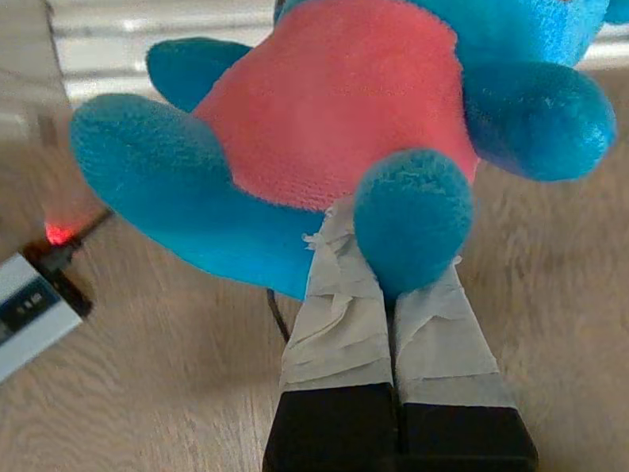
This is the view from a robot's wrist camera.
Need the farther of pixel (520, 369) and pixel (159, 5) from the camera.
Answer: pixel (520, 369)
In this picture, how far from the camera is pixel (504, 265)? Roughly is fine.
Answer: 751 mm
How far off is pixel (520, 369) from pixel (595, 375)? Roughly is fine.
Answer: 142 mm
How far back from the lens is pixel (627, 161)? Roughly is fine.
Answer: 772 mm
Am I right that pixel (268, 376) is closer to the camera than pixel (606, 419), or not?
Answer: yes
